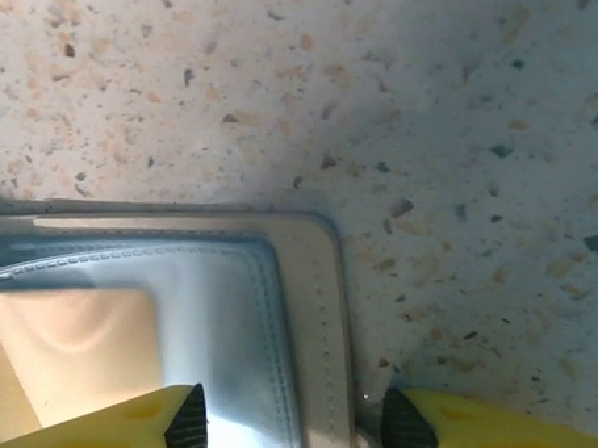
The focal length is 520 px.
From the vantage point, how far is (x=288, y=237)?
0.083 m

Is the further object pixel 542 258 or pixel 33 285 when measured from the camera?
pixel 33 285

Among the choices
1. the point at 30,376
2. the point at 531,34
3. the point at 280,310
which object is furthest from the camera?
the point at 30,376

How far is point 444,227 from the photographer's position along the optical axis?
0.075 meters

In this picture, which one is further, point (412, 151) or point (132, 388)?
point (132, 388)

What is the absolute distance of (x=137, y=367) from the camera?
0.100 meters

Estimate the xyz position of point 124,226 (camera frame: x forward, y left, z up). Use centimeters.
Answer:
(9.3, 3.2, 0.0)

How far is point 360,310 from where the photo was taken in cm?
8.5

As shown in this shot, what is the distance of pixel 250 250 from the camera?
0.085m

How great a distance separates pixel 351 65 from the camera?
70 millimetres

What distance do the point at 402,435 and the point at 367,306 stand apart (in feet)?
0.076

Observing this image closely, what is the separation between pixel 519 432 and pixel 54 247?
8.5cm

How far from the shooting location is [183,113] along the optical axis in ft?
0.266

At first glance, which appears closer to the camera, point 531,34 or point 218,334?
point 531,34

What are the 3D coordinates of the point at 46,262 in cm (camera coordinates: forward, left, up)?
(9.8, 4.9, -0.7)

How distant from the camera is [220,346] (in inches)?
3.66

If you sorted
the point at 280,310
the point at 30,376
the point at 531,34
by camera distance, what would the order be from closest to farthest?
the point at 531,34 → the point at 280,310 → the point at 30,376

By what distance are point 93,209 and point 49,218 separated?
0.035 ft

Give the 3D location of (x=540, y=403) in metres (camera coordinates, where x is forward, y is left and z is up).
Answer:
(0.081, -0.038, -0.028)

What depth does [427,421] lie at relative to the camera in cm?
7.6

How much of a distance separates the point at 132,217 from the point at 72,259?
0.050ft

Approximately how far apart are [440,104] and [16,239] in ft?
0.273

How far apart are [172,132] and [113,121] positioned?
0.037 ft
